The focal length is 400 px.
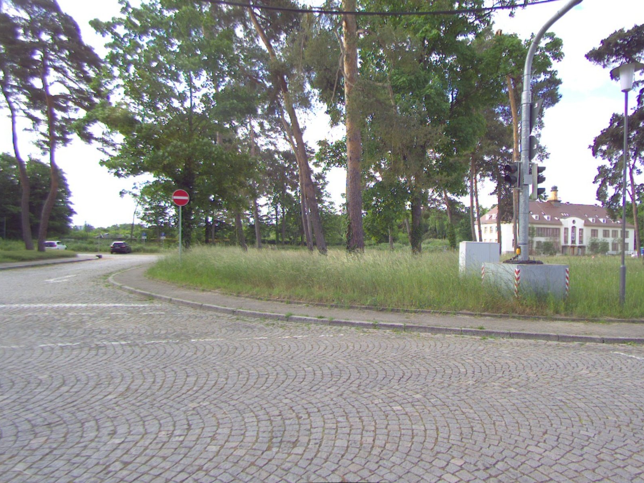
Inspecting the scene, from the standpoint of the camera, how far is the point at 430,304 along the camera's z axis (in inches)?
355

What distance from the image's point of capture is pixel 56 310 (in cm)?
902

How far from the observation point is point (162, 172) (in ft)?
75.3

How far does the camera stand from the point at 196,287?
1270 cm

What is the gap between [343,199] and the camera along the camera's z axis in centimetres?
1485

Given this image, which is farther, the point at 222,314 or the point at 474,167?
the point at 474,167

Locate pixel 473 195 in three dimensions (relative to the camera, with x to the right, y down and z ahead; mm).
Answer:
(21170, -6112, 53940)

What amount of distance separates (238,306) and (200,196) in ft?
36.6

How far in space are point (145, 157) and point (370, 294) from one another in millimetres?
11517

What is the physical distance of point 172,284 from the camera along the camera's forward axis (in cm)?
1365

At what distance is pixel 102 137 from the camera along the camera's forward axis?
34.6 meters

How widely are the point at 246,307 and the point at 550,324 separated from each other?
6.57m

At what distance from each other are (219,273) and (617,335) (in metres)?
10.5

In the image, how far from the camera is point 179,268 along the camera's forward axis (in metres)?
15.0

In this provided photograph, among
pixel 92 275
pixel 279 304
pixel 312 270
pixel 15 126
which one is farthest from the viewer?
pixel 15 126

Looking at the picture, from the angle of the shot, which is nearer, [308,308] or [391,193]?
[308,308]

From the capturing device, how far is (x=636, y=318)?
26.1 feet

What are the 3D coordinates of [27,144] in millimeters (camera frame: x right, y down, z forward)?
(-25198, -8016, 35956)

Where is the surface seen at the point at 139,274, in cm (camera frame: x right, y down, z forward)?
(-768, 135, 1728)

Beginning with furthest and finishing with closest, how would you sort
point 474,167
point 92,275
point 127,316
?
point 474,167 → point 92,275 → point 127,316

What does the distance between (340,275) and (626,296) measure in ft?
21.9

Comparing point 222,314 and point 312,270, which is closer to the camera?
point 222,314

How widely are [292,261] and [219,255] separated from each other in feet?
9.19
